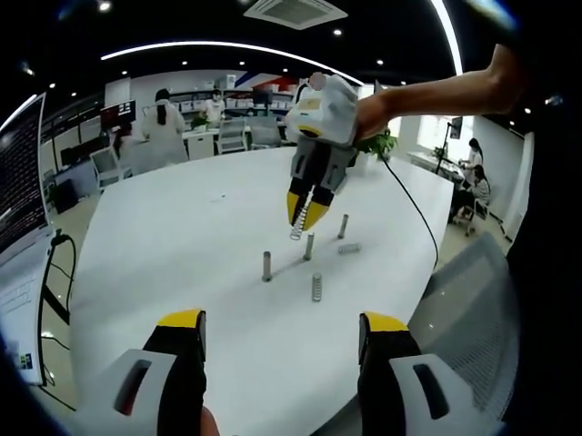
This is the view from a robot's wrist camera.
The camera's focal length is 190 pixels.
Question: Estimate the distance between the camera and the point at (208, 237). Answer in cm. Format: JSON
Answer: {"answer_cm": 40.5}

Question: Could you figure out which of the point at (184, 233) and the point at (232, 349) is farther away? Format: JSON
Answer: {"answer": "point at (184, 233)"}

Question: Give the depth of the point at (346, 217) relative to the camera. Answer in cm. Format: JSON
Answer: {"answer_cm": 40.7}

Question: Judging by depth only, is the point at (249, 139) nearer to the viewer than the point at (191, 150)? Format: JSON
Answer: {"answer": false}

